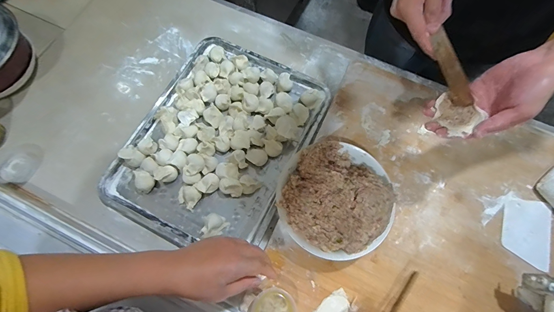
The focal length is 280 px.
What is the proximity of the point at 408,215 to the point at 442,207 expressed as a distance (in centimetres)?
6.9

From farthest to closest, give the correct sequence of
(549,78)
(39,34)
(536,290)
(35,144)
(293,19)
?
(293,19) > (39,34) > (35,144) > (536,290) > (549,78)

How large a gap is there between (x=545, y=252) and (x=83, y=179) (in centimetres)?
87.7

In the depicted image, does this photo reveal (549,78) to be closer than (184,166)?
Yes

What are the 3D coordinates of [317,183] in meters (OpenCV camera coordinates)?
(0.067, 0.045, 0.464)

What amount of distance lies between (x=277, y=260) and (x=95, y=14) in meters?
0.728

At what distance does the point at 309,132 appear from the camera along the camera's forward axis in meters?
0.593

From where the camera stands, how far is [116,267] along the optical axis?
31.5 centimetres

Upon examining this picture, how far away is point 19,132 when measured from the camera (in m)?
0.579

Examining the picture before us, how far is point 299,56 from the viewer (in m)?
0.672

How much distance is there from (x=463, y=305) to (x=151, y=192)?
1.965ft

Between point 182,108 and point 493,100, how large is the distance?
535 millimetres

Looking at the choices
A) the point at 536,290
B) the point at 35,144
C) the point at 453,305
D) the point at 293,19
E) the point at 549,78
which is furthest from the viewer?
the point at 293,19

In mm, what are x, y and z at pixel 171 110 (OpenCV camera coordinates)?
(-216, -94, 579)

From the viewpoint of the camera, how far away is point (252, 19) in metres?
0.708

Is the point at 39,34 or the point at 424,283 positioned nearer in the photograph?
the point at 424,283

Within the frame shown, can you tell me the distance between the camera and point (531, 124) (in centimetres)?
61.6

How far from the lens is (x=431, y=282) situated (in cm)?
49.0

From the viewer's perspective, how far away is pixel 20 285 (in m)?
0.281

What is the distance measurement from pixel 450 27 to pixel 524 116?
0.878 ft

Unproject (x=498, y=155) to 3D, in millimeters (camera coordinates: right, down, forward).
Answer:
(449, -2, 571)

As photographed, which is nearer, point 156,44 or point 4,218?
point 4,218

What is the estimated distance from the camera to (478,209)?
21.08 inches
